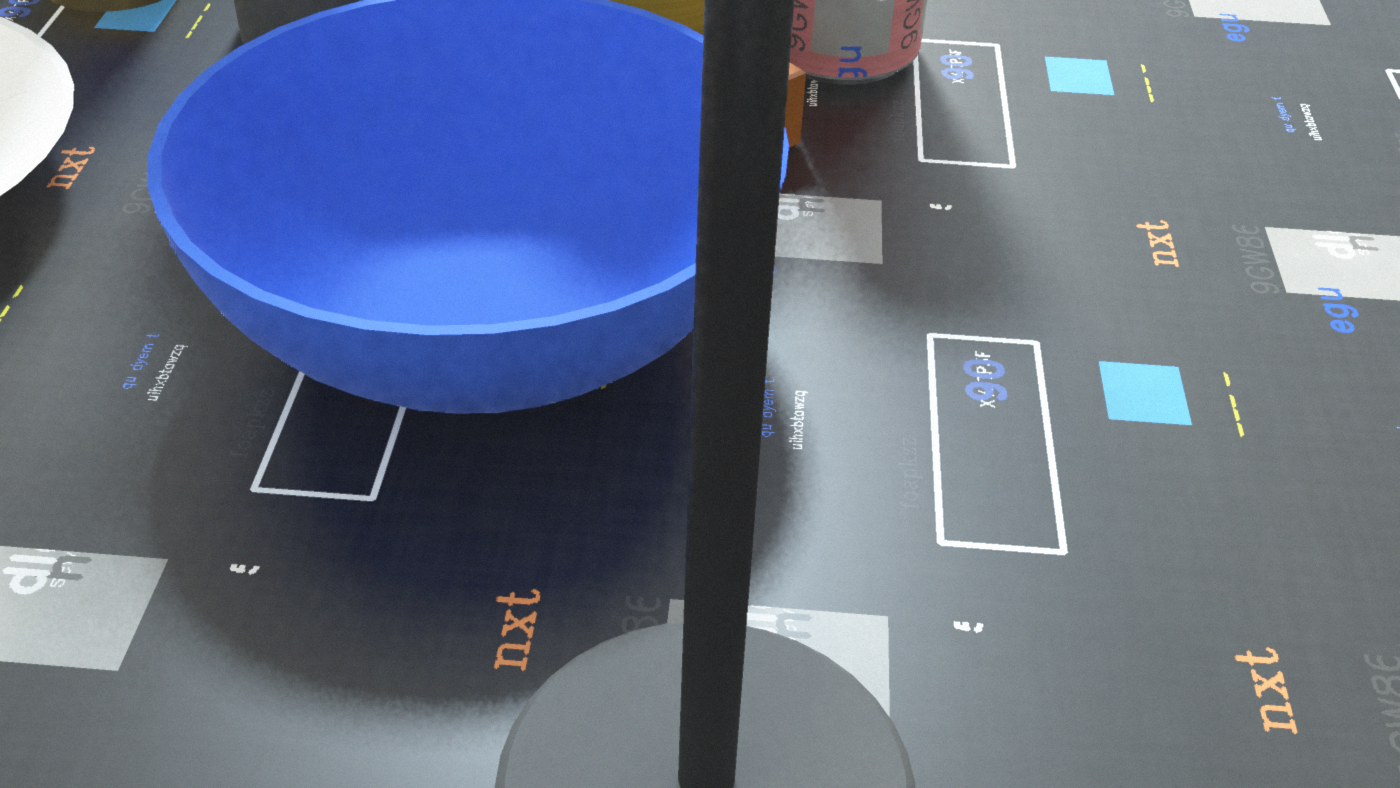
Input: Given the point at (1354, 93) and the point at (553, 145), return the one closer to the camera. Answer in a sentence.
Output: Between the point at (553, 145) and the point at (1354, 93), the nearer to the camera turns out to be the point at (553, 145).
Input: Looking from the camera, how much further away is the point at (1395, 35) than the point at (68, 145)? A rough figure will do. Answer in a sentence.
Output: With the point at (68, 145) set to zero depth, the point at (1395, 35) sits at 75 millimeters.
Input: I want to know how far the point at (68, 145) is from the bowl near (446, 196). A rough figure will do. Answer in a sentence.
Output: Taking depth into account, the point at (68, 145) and the bowl near (446, 196) are 121 millimeters apart.
Input: What depth would a depth sensor at the camera report for the point at (848, 353)? A rough figure will do. Tell me briefly.
Output: The camera depth at the point at (848, 353) is 396 millimeters.
Input: Please compute the straight-line distance between the point at (49, 169) and the point at (553, 145). A rough figure will do. Answer in a sentence.
Output: As the crow flies, the point at (49, 169) to the point at (553, 145) is 148 millimeters.
Input: Camera-to-bowl near (446, 196) range? A rough figure will do. Answer in a sentence.
Output: Along the camera's viewing axis, the bowl near (446, 196) is 430 millimeters out.
